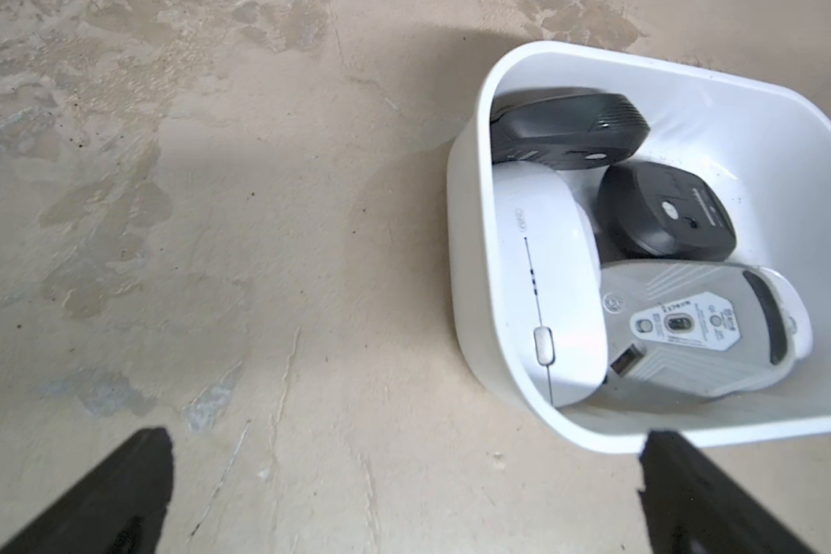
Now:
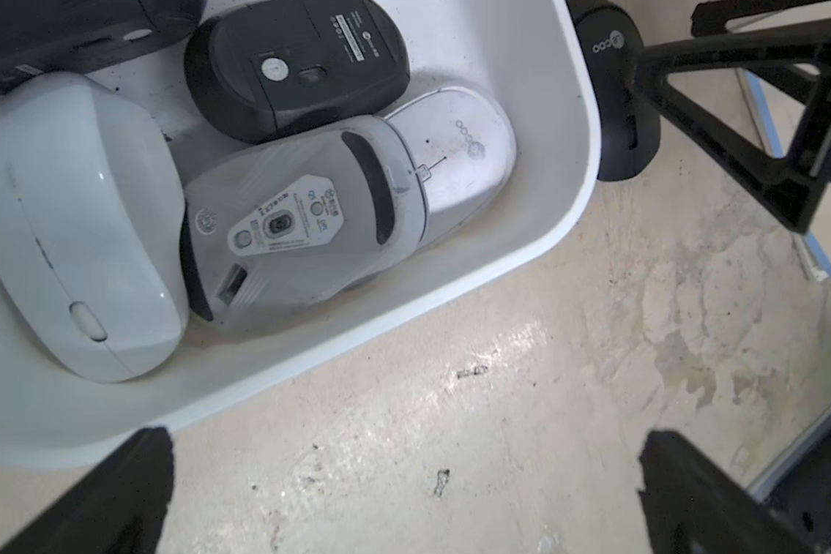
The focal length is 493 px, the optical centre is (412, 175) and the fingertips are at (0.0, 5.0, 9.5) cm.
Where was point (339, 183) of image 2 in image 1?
[737, 306]
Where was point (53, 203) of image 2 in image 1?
[548, 248]
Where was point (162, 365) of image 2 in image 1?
[574, 405]
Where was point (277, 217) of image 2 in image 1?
[676, 317]
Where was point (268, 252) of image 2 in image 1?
[667, 342]
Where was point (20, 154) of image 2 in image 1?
[527, 207]
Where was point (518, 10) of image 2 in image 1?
[825, 226]
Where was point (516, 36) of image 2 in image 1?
[820, 244]
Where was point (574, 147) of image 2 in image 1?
out of view
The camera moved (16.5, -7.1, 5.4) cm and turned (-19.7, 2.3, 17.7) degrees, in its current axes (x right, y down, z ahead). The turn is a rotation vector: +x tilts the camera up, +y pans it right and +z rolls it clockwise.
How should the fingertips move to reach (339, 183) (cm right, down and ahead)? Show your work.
Match in image 1: (737, 306)
Lens distortion: small
Corrected for the turn = (737, 306) rotated by (19.7, -2.3, -17.7) degrees = (708, 36)
Parallax in x = 708 − 339 = 369 px
Pixels from centre = 708 − 412 = 296 px
Depth = (focal length × move right − pixels from centre × move ahead) / parallax = (493 × 16.5 − 296 × 5.4) / 369 = (8134.5 − 1598.4) / 369 = 6536.1 / 369 = 17.7 cm
Right of the camera = (x − centre x) × depth / focal length = (339 − 412) × 17.7 / 493 = -2.6 cm
Down from the camera = (y − centre y) × depth / focal length = (183 − 175) × 17.7 / 493 = 0.3 cm
From the fingertips = (right, down, depth) − fingertips = (-2.6, 0.3, 17.7) − (0.0, 5.0, 9.5) = (-2.6, -4.7, 8.2) cm
Is that point where the fingertips would close? no
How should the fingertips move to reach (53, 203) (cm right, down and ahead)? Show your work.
Match in image 1: (548, 248)
Lens distortion: small
Corrected for the turn = (548, 248) rotated by (19.7, -2.3, -17.7) degrees = (519, 37)
Parallax in x = 519 − 53 = 466 px
Pixels from centre = 519 − 412 = 107 px
Depth = (focal length × move right − pixels from centre × move ahead) / parallax = (493 × 16.5 − 107 × 5.4) / 466 = (8134.5 − 577.8) / 466 = 7556.7 / 466 = 16.2 cm
Right of the camera = (x − centre x) × depth / focal length = (53 − 412) × 16.2 / 493 = -11.8 cm
Down from the camera = (y − centre y) × depth / focal length = (203 − 175) × 16.2 / 493 = 0.9 cm
From the fingertips = (right, down, depth) − fingertips = (-11.8, 0.9, 16.2) − (0.0, 5.0, 9.5) = (-11.8, -4.1, 6.7) cm
Is that point where the fingertips would close? no
